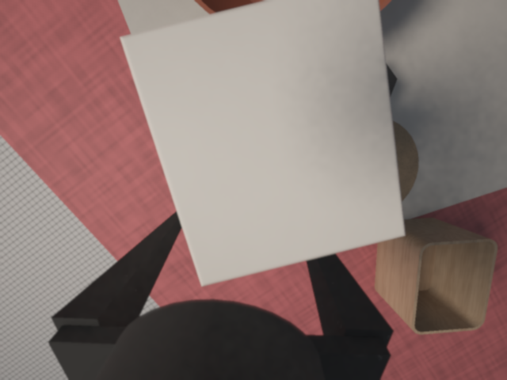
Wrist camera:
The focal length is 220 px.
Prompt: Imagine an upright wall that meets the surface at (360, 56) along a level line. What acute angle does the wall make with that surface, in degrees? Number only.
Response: 90

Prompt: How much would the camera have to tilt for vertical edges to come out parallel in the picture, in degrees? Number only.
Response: 79

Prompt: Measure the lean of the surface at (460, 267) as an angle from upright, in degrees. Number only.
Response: 0

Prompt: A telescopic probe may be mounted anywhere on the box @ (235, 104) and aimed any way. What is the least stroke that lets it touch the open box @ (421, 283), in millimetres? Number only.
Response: 108

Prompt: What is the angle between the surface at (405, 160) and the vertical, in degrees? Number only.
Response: 90

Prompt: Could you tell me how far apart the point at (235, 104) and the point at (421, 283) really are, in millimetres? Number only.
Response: 287

